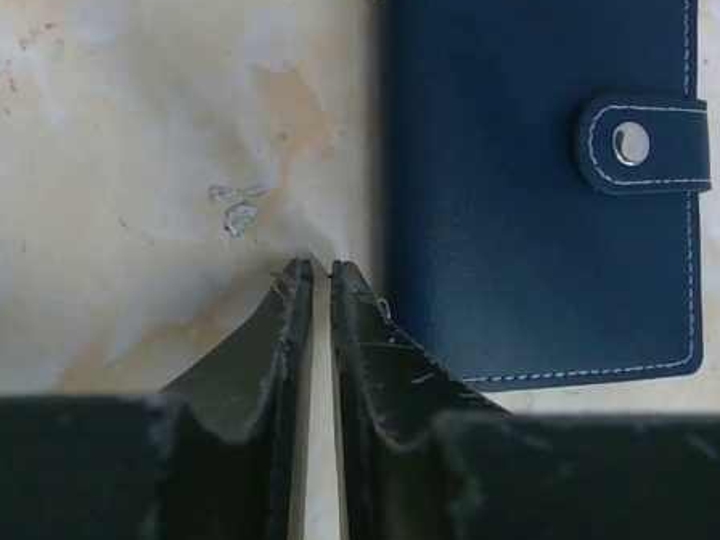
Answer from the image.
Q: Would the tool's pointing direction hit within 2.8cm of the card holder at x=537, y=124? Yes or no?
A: No.
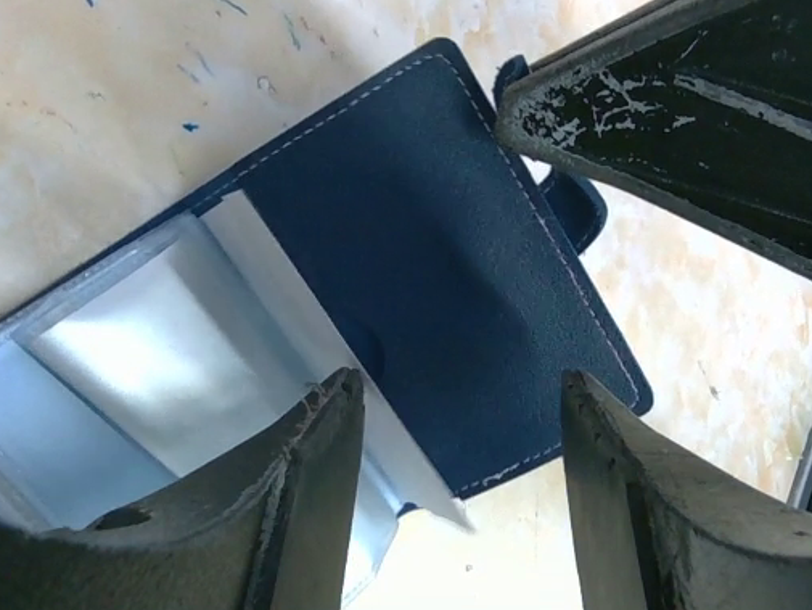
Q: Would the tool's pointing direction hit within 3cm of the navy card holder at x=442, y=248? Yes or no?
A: Yes.
